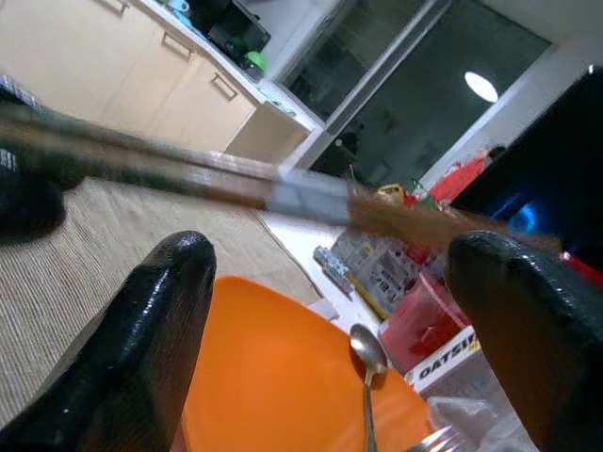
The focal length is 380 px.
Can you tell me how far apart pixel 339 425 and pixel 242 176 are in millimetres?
209

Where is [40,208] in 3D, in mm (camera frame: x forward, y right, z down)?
(68, -47, -2)

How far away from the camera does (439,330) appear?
374mm

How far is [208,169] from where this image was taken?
0.085 meters

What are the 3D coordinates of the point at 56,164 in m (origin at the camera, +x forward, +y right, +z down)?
(0.069, -0.045, -0.010)

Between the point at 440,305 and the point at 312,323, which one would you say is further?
the point at 440,305

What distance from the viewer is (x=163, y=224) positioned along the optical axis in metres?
0.291

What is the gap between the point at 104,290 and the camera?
0.198 metres

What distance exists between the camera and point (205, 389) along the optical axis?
7.07 inches

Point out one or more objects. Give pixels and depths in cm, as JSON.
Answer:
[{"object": "spoon", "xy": [366, 358], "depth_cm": 31.9}]

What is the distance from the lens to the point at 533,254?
7.6 cm

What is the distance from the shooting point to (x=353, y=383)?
291 mm

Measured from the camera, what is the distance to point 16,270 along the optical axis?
0.172 metres

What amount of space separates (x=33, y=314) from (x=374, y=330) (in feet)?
1.168

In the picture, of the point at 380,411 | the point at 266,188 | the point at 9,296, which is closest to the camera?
the point at 266,188

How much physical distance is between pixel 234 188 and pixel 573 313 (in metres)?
0.068

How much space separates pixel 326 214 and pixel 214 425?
124 mm

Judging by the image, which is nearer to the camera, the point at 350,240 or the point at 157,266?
the point at 157,266
